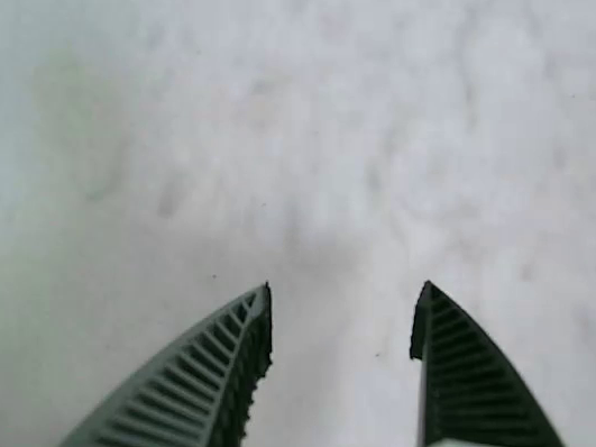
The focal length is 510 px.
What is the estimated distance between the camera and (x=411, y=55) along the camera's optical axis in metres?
0.163

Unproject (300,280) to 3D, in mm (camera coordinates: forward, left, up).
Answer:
(161, -1, -18)

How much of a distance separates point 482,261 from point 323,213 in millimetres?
50

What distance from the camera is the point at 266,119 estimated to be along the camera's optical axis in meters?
0.169

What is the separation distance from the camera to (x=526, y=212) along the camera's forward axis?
15.1 centimetres

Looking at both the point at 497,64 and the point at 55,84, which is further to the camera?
the point at 55,84

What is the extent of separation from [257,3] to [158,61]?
4.0cm

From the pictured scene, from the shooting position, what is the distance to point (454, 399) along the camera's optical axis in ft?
0.297

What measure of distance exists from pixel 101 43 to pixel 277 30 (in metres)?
0.066

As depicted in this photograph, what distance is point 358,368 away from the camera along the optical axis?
0.506 feet

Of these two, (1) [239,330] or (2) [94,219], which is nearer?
(1) [239,330]

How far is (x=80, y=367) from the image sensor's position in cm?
17.1

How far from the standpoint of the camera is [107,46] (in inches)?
7.23

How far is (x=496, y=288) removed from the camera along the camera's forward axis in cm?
15.0

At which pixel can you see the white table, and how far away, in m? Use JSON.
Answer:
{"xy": [391, 110], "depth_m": 0.162}

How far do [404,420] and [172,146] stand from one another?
0.115m

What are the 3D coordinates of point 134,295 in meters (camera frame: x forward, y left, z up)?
(0.170, 0.055, -0.024)

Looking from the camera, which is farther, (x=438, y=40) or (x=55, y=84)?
(x=55, y=84)
